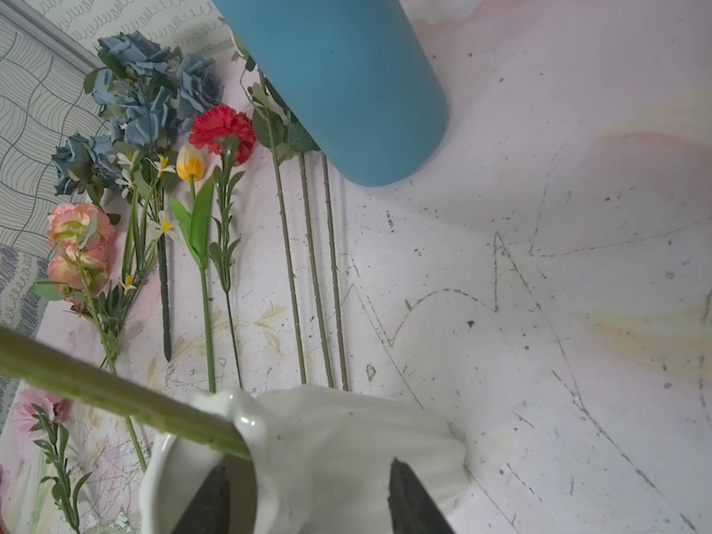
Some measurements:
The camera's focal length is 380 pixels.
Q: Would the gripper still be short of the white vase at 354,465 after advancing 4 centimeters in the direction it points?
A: no
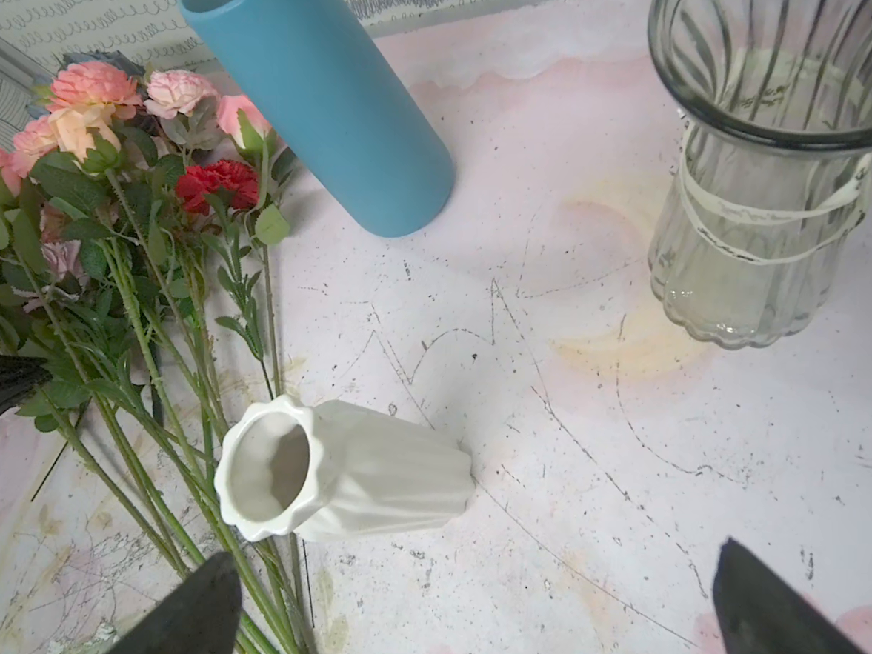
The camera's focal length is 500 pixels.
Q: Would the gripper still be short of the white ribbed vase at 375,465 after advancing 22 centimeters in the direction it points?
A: no
